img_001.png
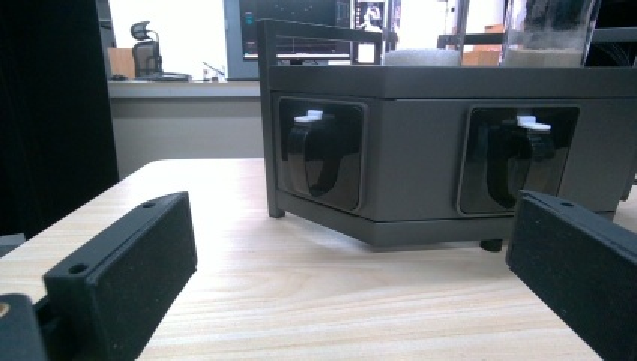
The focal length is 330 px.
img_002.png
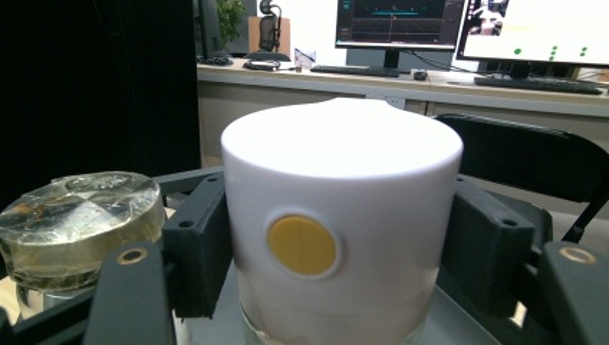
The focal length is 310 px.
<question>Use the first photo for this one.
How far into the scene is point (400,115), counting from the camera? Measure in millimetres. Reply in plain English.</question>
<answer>Its depth is about 226 mm.</answer>
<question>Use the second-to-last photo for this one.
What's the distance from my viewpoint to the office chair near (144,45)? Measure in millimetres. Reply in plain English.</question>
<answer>The camera is 2665 mm from the office chair near (144,45).</answer>
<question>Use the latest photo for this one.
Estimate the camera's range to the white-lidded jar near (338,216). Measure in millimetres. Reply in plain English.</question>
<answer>60 mm, roughly.</answer>
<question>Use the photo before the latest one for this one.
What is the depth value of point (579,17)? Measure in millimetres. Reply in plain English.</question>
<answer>I'd say 215 mm.</answer>
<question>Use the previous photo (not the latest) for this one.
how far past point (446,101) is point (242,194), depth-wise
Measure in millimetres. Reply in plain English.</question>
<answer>Something like 184 mm.</answer>
